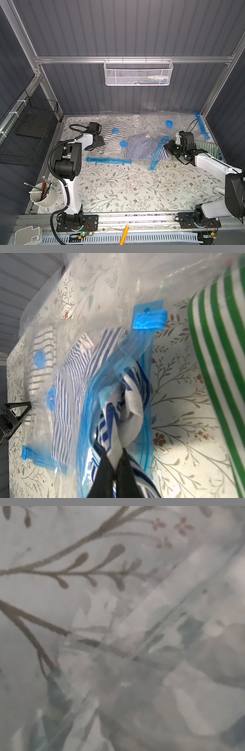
(1) Estimate how far from the lens the spot at pixel (101, 569) is. Report lengths in millimeters.
Solution: 101
(2) Distance of the spot at pixel (196, 748) from the lens? Report lengths in millimeters.
Solution: 97
(3) quick q: the spot at pixel (148, 748) under 190 mm from the cam? Reply YES or NO.
Solution: YES
(4) Length of the straight line joining the spot at pixel (104, 659) and the spot at pixel (101, 569)? Report lengths in millimeters.
Solution: 26
